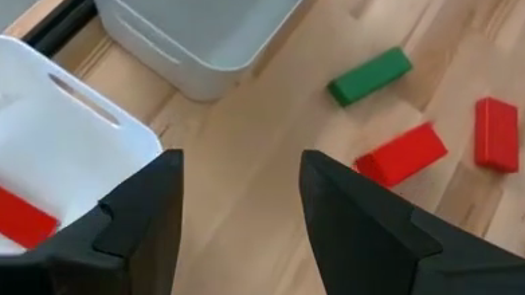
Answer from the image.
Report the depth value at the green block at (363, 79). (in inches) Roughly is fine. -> Estimated at 14 in.
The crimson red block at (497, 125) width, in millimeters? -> Just about 34 mm.
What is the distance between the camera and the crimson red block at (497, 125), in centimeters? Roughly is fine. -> That's 37 cm.
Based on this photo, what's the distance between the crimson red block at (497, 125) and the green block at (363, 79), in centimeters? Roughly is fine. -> Somewhere around 12 cm.
